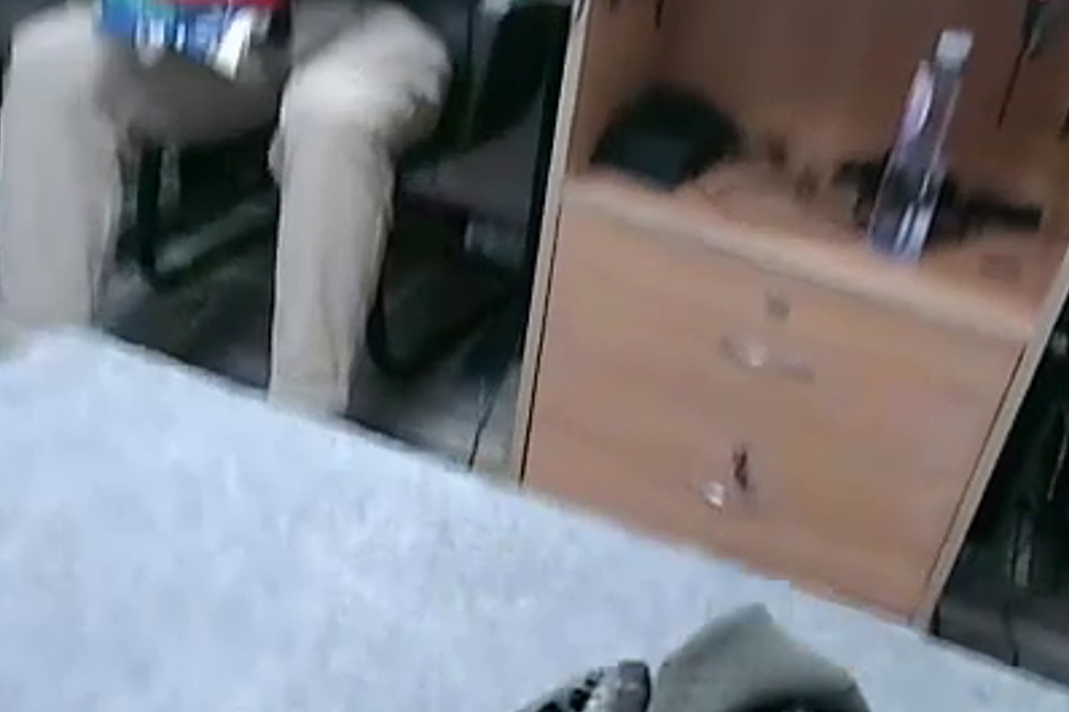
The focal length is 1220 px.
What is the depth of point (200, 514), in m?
0.59
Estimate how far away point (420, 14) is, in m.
1.52
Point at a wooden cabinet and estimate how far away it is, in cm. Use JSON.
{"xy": [801, 364], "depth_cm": 135.8}
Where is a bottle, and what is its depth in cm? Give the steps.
Pixel: (914, 149)
Endpoints: (889, 256), (960, 30)
Apparent size = sqrt((960 - 889)^2 + (256 - 30)^2) = 237 px
Actual size ≈ 24.2 cm
Distance = focal length * actual size / apparent size = 1220 * 24.2 / 237 = 124.6 cm
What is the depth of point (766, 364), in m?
1.37
